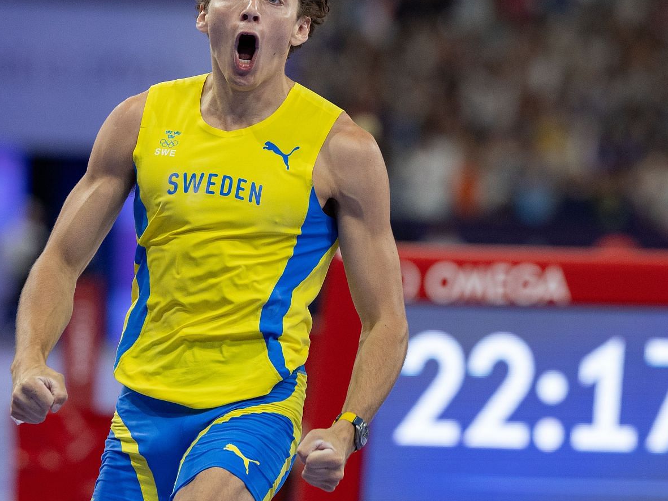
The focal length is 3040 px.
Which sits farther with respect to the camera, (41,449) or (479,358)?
(41,449)

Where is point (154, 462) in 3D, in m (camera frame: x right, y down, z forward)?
(-0.44, 0.52, 7.39)

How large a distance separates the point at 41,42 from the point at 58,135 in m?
1.35

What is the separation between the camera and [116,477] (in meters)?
7.48

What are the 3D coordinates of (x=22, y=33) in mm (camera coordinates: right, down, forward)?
(-4374, -3058, 42784)

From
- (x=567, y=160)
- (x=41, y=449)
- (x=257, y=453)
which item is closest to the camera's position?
(x=257, y=453)

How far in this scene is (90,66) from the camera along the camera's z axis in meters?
42.8

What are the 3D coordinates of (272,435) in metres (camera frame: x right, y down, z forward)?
(-0.15, 0.44, 7.32)

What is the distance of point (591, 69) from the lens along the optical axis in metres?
41.3

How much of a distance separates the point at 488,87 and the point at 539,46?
4.42ft

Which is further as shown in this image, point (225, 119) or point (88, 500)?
point (88, 500)

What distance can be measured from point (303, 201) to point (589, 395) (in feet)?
15.6

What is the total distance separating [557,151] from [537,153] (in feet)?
1.03

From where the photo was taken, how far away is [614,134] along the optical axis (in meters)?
39.0

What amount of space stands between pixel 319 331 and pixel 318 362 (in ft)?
13.8

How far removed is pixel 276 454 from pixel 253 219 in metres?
0.57

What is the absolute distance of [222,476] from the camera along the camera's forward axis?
22.9ft

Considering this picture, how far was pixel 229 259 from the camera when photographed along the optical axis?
24.1 feet

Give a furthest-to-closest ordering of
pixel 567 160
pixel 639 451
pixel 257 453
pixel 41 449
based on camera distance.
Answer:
pixel 567 160
pixel 41 449
pixel 639 451
pixel 257 453

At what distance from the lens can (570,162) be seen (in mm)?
38516

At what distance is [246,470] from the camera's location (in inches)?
279

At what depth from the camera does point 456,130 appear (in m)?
39.0
